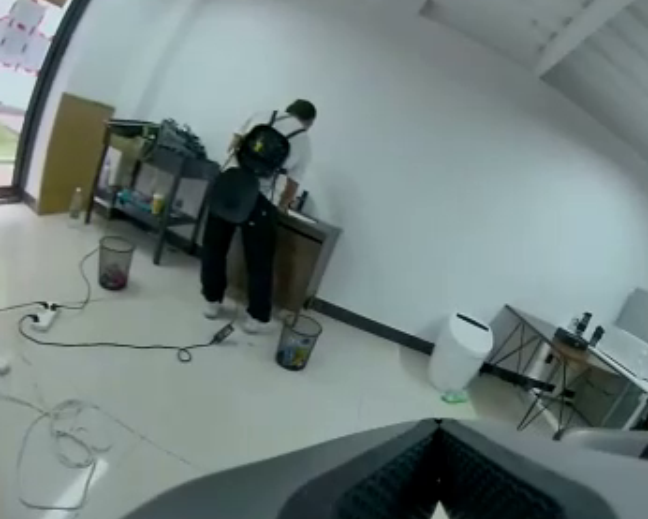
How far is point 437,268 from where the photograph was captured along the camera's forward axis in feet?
7.347

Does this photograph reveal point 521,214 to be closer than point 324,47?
Yes

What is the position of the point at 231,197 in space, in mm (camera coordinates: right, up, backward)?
(-472, 307, -1501)

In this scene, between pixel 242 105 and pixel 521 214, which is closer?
pixel 521 214

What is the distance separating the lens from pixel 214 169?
8.051 ft

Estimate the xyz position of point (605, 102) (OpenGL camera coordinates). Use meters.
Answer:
(2.266, 1.498, -1.490)

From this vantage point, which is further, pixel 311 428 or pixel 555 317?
pixel 555 317

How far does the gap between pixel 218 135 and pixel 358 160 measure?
4.122 feet

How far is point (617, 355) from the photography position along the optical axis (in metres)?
1.301

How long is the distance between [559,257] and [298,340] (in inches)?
89.64

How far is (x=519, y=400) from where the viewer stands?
76.17 inches

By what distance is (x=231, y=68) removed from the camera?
7.899 feet

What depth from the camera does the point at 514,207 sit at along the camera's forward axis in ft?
6.538

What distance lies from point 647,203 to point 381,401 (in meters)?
3.153

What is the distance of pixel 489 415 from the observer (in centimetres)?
164.7

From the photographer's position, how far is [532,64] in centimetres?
172.3

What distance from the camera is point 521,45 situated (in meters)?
1.676

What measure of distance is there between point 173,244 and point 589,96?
3934mm

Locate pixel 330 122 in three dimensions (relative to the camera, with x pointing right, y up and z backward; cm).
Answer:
(0.4, 110.6, -227.8)

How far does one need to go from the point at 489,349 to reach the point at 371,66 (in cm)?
243.0

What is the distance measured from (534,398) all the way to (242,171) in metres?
2.980
